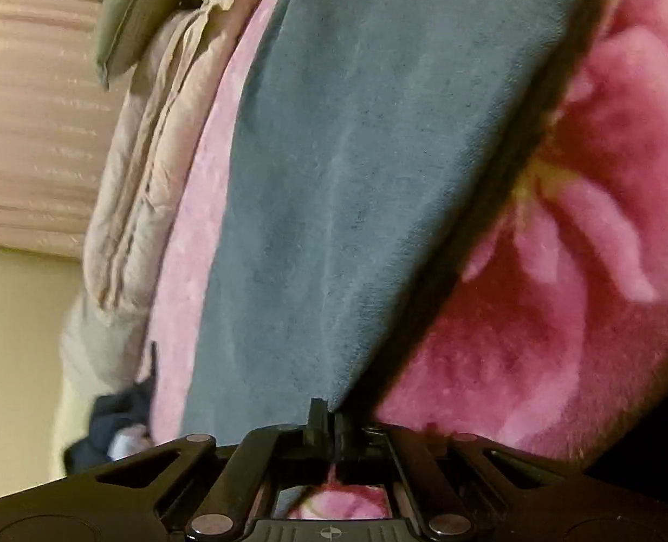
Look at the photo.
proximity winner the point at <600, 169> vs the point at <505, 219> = the point at <600, 169>
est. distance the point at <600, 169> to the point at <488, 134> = 3.3 centimeters
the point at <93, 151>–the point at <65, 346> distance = 104.2 centimeters
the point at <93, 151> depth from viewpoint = 168.4 centimeters
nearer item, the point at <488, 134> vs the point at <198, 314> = the point at <488, 134>
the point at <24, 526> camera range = 4.1 centimeters
